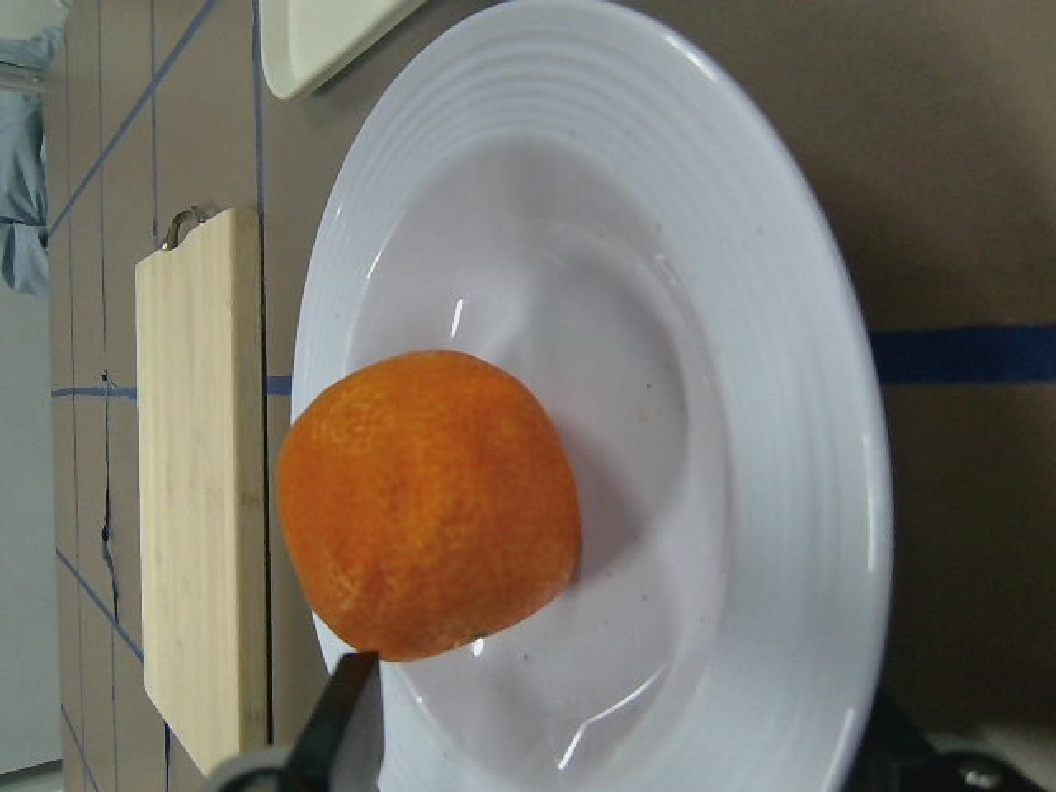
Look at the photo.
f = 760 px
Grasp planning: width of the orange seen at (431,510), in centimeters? ~6.8 centimeters
